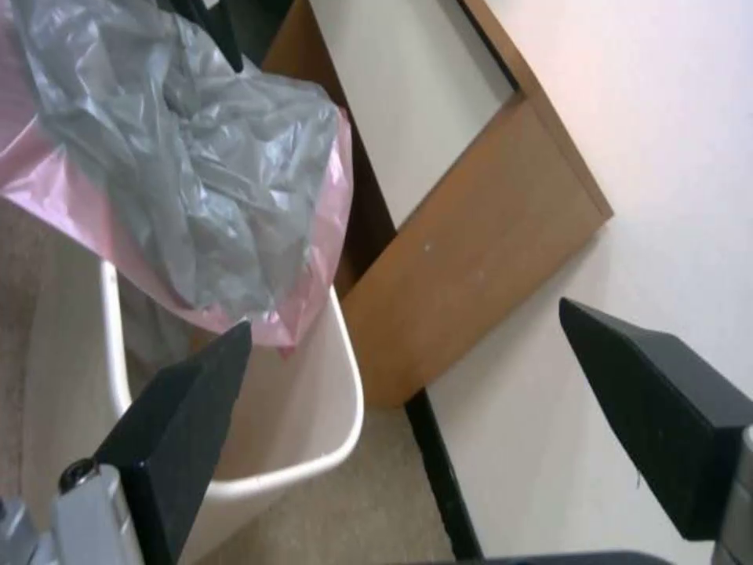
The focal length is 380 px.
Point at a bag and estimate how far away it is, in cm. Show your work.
Location: (180, 172)
Endpoints: (106, 259), (217, 45)
Size in the image = √((217 − 106)² + (259 − 45)²) = 241 px
Actual size ≈ 13.5 cm
Distance from the camera = focal length × actual size ÷ size in the image = 380 × 13.5 ÷ 241 = 21.3 cm
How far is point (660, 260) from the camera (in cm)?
50.6
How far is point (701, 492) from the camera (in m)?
0.074
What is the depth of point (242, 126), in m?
0.262
